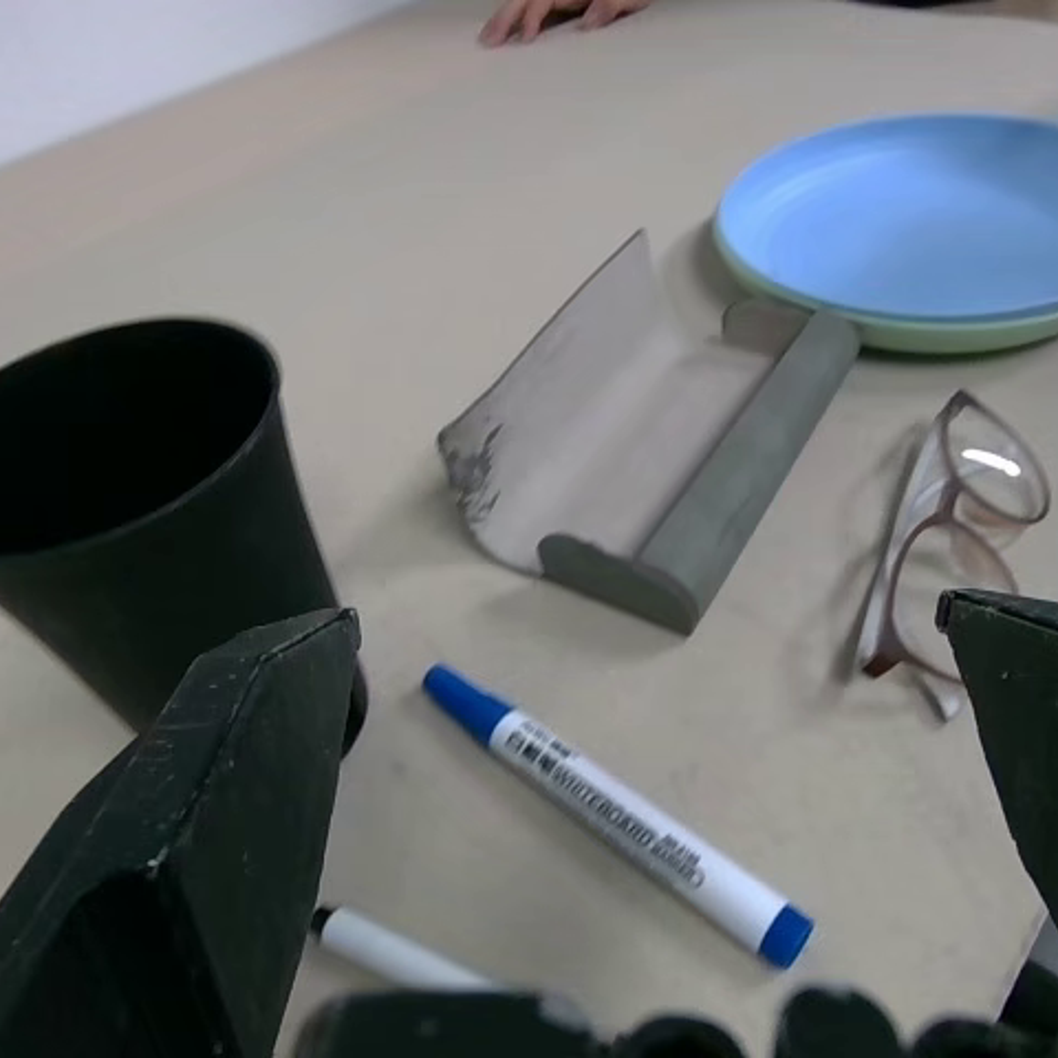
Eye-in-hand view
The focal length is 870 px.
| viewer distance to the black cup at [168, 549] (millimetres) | 164 |
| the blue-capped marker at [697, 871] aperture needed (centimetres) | 1.4 |
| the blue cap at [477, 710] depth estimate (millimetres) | 236 |
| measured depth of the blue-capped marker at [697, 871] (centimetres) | 20.3 |
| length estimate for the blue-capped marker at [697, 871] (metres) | 0.118 |
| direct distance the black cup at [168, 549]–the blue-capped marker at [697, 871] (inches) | 5.4 |
